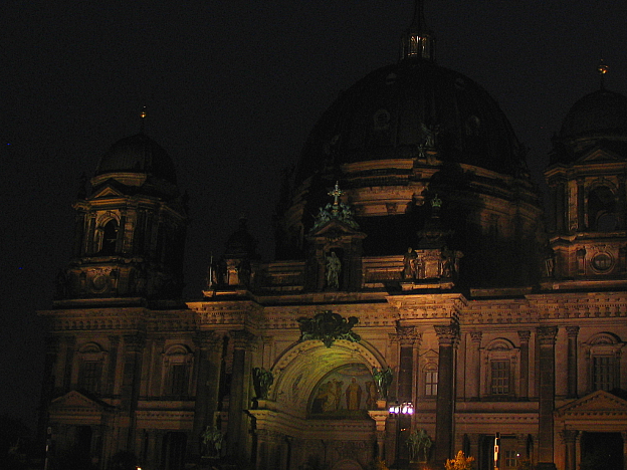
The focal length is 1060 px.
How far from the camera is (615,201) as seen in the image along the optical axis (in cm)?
6406

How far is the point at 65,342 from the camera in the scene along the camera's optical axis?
7538cm

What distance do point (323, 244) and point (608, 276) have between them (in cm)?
1883

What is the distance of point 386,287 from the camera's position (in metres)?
67.8

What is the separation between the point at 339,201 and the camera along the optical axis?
71.5 meters

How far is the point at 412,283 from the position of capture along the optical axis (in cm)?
6479

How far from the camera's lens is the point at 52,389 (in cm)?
7396

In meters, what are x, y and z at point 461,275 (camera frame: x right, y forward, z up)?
(9.91, 70.40, -2.73)

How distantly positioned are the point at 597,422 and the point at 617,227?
39.3ft

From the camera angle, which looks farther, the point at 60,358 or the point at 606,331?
the point at 60,358

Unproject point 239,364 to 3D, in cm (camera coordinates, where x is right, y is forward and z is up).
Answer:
(-474, 6766, -830)

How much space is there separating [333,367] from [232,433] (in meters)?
8.95

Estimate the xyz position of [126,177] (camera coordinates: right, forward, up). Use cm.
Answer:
(-1366, 7791, 418)

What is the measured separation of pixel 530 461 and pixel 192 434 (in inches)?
877

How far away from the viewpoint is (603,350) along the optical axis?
6123cm

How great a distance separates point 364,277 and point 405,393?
33.2ft

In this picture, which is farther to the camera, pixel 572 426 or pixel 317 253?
pixel 317 253

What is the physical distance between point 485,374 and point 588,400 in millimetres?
7201

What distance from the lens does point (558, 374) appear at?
6175cm

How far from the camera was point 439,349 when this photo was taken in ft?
210
